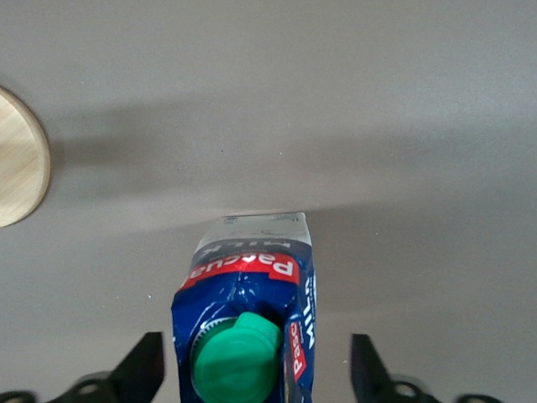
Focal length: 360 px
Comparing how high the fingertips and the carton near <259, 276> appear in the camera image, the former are lower.
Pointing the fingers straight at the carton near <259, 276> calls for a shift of 0.3 cm to the right and 4.4 cm up.
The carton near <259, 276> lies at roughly 13.8 cm from the camera.
